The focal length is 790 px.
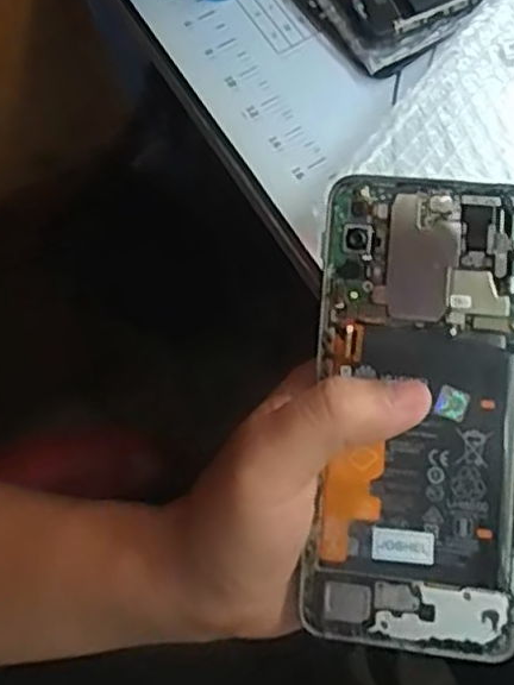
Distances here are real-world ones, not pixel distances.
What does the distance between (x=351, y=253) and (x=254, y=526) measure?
95 mm

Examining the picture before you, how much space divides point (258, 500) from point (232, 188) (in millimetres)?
431

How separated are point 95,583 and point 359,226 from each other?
0.160 metres

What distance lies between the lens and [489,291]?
0.891 ft

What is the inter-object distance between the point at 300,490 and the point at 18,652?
0.151m

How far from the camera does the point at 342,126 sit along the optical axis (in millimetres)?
352

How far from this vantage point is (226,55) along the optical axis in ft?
1.202

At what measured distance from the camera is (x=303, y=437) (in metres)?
0.261

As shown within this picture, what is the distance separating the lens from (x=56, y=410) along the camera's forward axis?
776 mm

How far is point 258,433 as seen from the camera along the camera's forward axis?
269 millimetres

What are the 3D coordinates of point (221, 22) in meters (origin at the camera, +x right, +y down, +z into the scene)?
(-0.018, -0.159, 0.371)

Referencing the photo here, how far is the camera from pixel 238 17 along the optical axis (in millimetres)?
371

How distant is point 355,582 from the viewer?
0.296 meters

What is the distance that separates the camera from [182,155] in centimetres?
61.6

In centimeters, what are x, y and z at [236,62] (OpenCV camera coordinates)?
(-1.1, -13.6, 36.5)

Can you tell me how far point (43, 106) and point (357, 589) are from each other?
37.0cm

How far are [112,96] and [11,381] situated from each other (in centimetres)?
32.1

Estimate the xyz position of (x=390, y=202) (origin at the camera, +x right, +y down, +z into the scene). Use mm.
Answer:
(48, -51, 277)
